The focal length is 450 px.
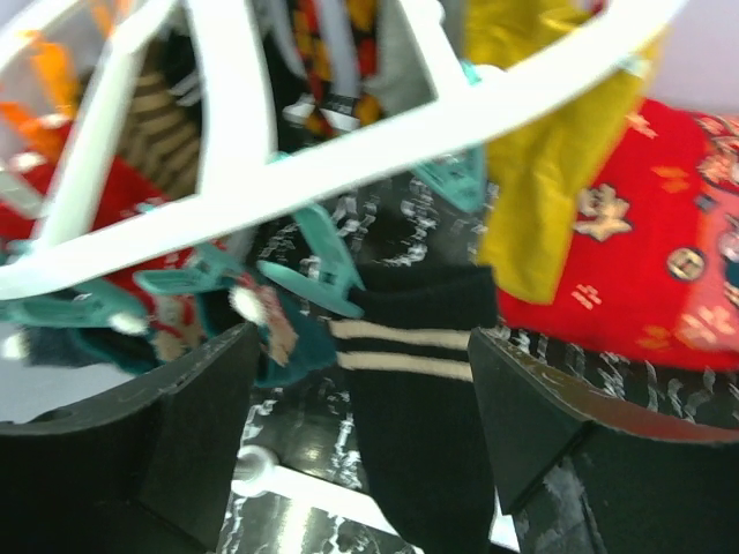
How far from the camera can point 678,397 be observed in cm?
55.9

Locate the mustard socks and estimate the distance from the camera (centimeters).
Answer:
[555, 173], 35.5 centimeters

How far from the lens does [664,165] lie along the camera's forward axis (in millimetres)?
508

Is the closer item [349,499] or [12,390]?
[12,390]

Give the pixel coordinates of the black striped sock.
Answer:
(410, 382)

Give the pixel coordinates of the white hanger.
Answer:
(380, 129)

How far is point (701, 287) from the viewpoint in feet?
1.552

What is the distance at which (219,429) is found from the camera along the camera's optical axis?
0.111m

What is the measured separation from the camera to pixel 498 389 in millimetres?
118

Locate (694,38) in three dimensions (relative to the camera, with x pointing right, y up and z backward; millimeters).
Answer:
(380, 285, -524)

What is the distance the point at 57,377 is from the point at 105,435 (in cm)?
49.8

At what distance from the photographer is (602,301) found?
496 millimetres

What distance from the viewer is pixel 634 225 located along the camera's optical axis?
0.495 m

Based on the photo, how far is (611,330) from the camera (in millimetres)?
512

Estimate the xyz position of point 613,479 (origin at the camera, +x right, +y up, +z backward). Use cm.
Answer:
(3.5, -2.8, -6.4)

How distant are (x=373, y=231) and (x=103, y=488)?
621 mm

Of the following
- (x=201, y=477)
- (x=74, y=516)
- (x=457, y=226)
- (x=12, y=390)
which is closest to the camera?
(x=74, y=516)

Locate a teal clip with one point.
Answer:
(335,257)

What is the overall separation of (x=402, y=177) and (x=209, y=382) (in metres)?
0.638

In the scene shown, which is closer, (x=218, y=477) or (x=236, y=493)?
(x=218, y=477)

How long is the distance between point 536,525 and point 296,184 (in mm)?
127
